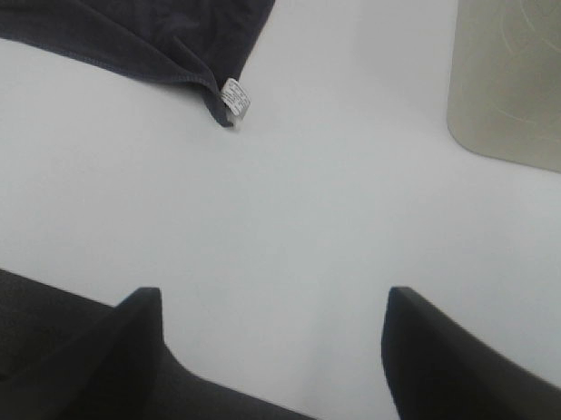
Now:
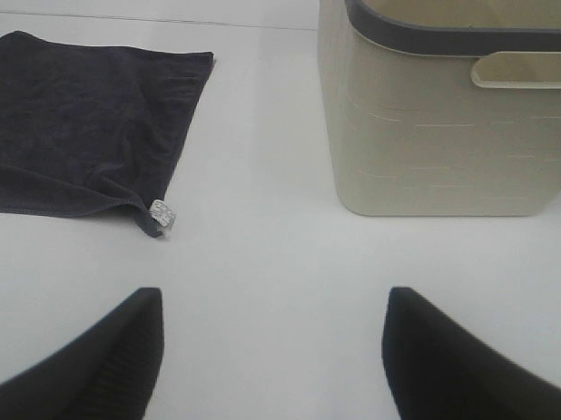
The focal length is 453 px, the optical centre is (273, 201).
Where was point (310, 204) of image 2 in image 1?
[410, 122]
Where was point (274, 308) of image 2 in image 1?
[339, 242]
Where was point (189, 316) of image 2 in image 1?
[246, 228]
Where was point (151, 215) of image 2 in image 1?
[222, 99]
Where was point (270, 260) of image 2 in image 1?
[347, 184]
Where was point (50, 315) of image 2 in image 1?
[103, 191]
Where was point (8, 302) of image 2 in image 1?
[61, 166]
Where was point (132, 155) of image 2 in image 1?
[211, 10]
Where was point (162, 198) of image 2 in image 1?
[237, 77]
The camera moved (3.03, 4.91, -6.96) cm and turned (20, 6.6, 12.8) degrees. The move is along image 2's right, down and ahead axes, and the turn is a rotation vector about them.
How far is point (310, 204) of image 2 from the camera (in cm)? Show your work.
In image 1: (410, 122)
Lens distortion: small
Corrected for the turn = (410, 122) rotated by (-20, -6.6, -12.8) degrees = (351, 259)
Parallax in y = 259 - 204 = 55 px
Pixels from centre = 259 - 201 = 58 px
Depth = (focal length × move down - pixels from centre × move ahead) / parallax = (453 × 4.91 - 58 × (-6.96)) / 55 = (2224.23 - (-403.68)) / 55 = 2627.91 / 55 = 47.8 cm
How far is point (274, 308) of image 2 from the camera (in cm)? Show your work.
In image 1: (339, 242)
Lens distortion: small
Corrected for the turn = (339, 242) rotated by (-20, -6.6, -12.8) degrees = (317, 399)
Parallax in y = 399 - 308 = 91 px
Pixels from centre = 399 - 201 = 198 px
Depth = (focal length × move down - pixels from centre × move ahead) / parallax = (453 × 4.91 - 198 × (-6.96)) / 91 = (2224.23 - (-1378.08)) / 91 = 3602.31 / 91 = 39.6 cm
